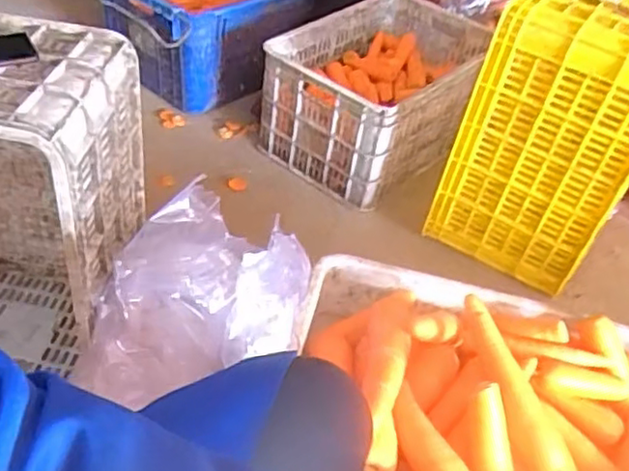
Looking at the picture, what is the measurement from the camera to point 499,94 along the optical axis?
1.19 m

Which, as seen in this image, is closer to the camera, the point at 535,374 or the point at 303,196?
the point at 535,374

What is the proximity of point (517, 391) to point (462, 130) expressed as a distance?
24.09 inches

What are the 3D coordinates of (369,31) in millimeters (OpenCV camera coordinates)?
(137, -521, 1701)

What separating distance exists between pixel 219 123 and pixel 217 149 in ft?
0.28

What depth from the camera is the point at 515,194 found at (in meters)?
1.28

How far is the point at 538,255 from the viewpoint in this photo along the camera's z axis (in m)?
1.32

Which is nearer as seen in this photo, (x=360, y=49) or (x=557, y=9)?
(x=557, y=9)

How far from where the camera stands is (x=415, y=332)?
0.83 metres

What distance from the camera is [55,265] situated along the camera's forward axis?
3.863 ft

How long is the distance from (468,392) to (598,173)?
55.0 centimetres

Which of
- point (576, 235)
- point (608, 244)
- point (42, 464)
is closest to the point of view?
point (42, 464)

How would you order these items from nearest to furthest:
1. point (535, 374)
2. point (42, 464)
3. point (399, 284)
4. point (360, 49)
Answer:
point (42, 464) < point (535, 374) < point (399, 284) < point (360, 49)

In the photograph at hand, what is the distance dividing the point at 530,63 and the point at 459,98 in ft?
1.37

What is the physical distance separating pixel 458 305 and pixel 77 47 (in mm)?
632

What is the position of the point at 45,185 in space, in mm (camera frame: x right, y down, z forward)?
(-442, -82, 1059)

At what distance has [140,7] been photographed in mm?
1495

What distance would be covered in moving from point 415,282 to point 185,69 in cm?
87.1

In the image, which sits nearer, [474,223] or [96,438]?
[96,438]

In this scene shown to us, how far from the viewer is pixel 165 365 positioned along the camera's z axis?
912mm

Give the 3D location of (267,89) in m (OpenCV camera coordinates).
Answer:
(-0.108, -0.326, 1.466)

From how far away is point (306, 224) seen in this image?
1522 mm

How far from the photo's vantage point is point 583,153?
1172 millimetres
